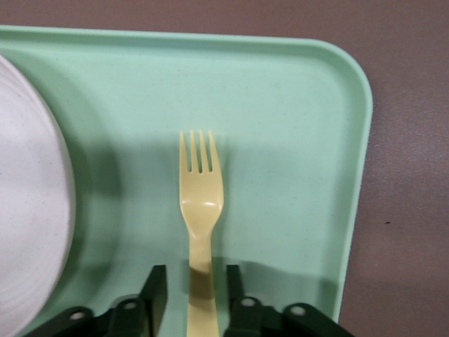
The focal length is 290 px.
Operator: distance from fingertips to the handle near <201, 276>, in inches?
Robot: 0.7
